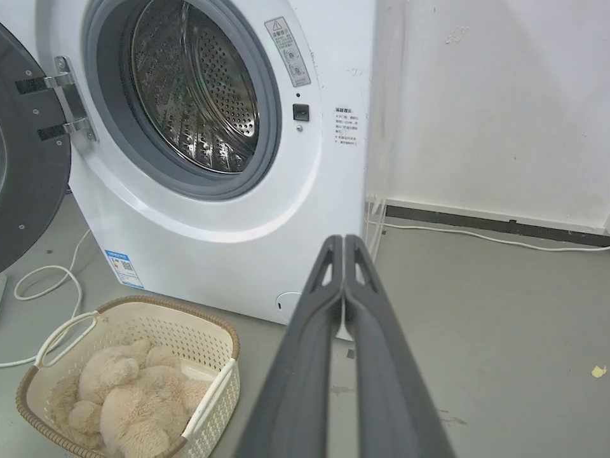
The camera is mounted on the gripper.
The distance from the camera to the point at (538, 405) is 517 mm.
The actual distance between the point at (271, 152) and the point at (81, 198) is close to 448 mm.
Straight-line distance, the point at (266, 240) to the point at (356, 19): 353 mm.
